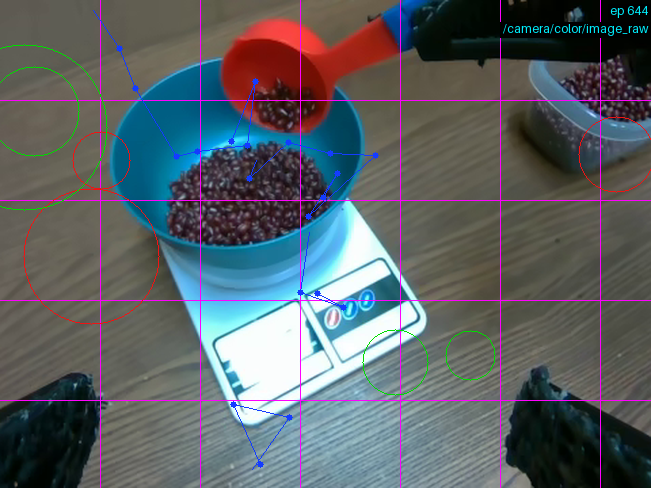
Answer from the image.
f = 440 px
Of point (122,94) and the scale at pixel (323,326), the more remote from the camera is point (122,94).
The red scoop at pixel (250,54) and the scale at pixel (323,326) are 18.3 cm apart.
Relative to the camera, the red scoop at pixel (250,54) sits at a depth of 23.9 cm.
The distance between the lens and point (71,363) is 31.6 cm.
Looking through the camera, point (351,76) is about 47.9 cm away.
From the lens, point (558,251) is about 37.1 cm away.
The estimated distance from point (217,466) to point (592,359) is 27.5 cm.
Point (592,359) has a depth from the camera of 32.5 cm.
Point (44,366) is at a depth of 31.4 cm.
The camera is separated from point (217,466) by 28.4 cm.
